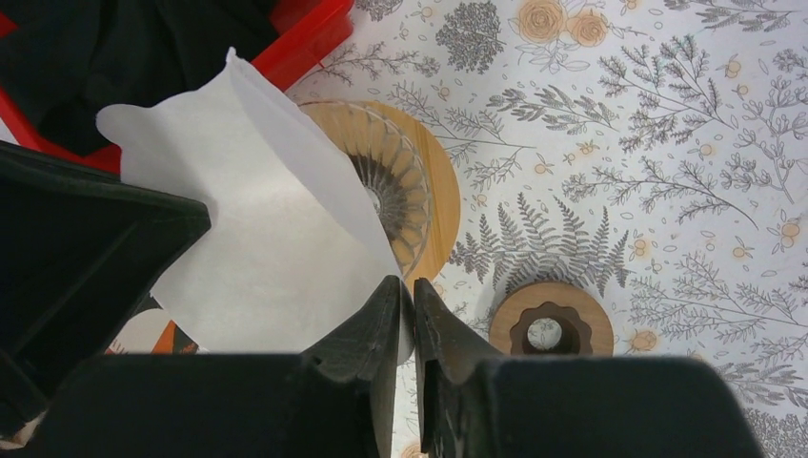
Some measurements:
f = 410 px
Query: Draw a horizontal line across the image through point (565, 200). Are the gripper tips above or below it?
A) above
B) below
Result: B
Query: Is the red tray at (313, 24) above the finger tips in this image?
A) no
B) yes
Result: B
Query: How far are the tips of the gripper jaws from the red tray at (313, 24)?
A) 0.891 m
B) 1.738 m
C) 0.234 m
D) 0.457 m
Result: C
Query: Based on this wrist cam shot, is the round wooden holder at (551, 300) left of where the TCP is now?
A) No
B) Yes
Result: A
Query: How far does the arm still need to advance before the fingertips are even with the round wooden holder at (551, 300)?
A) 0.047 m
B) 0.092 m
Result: B
